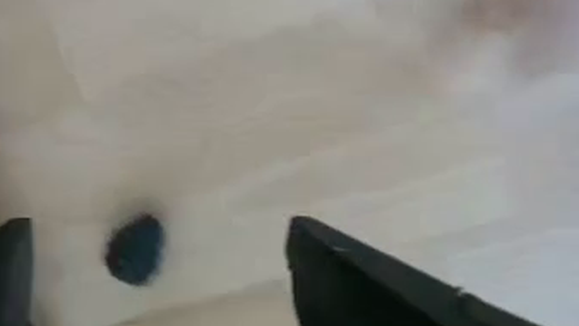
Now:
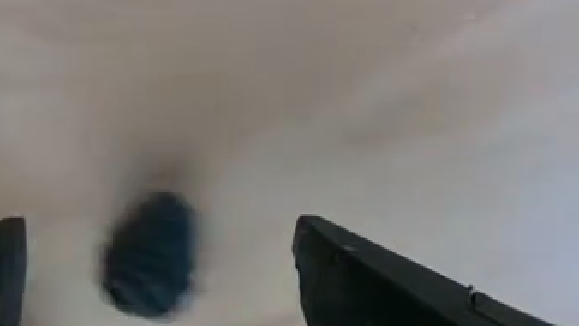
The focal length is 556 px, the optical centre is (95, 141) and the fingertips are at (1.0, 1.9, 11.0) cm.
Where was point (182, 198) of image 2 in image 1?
[154, 217]
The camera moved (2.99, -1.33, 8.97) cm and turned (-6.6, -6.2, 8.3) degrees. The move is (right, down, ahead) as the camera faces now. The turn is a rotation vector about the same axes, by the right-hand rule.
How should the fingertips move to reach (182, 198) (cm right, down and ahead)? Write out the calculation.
In image 1: (154, 217)
Lens distortion: small
With the camera's turn undone = (154, 217) rotated by (6.6, 6.2, -8.3) degrees = (221, 140)
Disparity in y = 140 - 198 = -58 px
Pixels from centre = 140 - 141 = -1 px
Depth = (focal length · move down - pixels from centre · move ahead) / disparity = (556 · (-1.33) - (-1) · 8.97) / (-58) = (-739.48 - (-8.97)) / (-58) = -730.51 / (-58) = 12.6 cm
Right of the camera = (x - centre x) · depth / focal length = (182 - 95) · 12.6 / 556 = 2.0 cm
Down from the camera = (y - centre y) · depth / focal length = (198 - 141) · 12.6 / 556 = 1.3 cm
From the fingertips = (right, down, depth) - fingertips = (2.0, 1.3, 12.6) - (1.0, 1.9, 11.0) = (1.0, -0.6, 1.6) cm
Between the fingers? no
